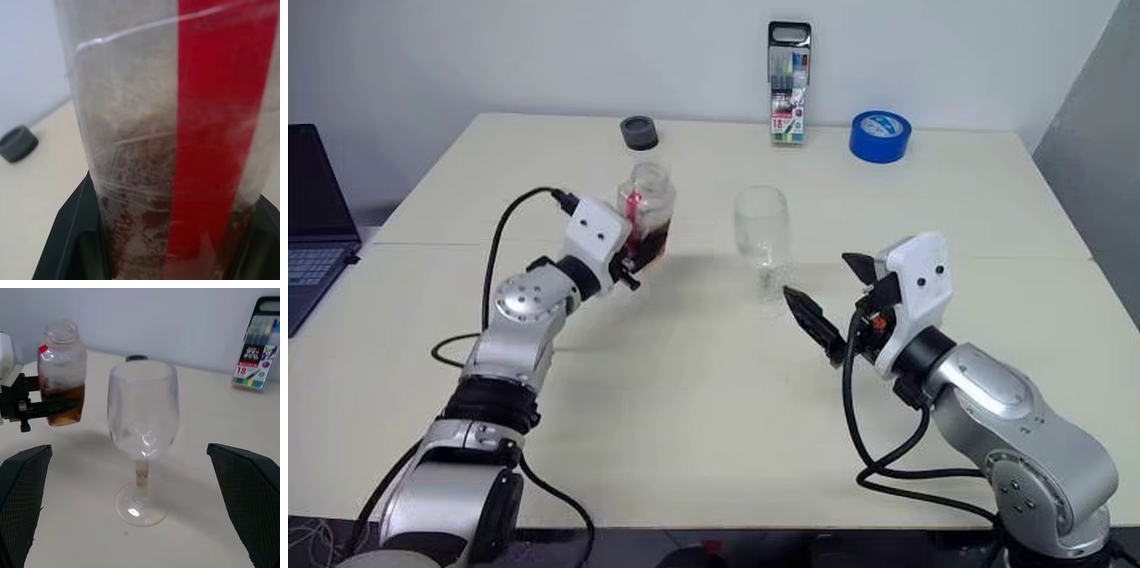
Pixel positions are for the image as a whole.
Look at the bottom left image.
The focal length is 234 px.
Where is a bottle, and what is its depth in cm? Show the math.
Pixel: (63, 374)
Edges: (61, 320), (61, 426)
Apparent span = 426 − 320 = 106 px
Actual span ≈ 13.6 cm
Distance = focal length × actual span ÷ apparent span = 234 × 13.6 ÷ 106 = 30.0 cm
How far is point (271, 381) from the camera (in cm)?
54.6
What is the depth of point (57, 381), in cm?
27.9
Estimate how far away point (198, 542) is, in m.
0.246
